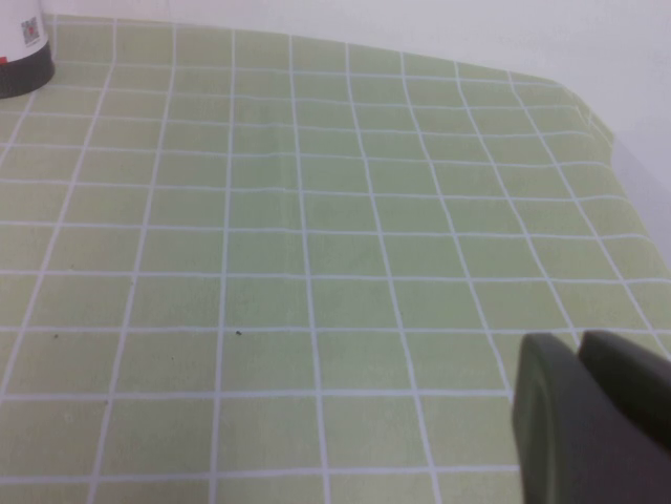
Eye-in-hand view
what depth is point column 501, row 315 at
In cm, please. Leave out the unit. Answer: 36.9
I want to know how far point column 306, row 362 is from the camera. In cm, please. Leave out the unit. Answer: 32.5
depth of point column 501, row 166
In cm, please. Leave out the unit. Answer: 47.9
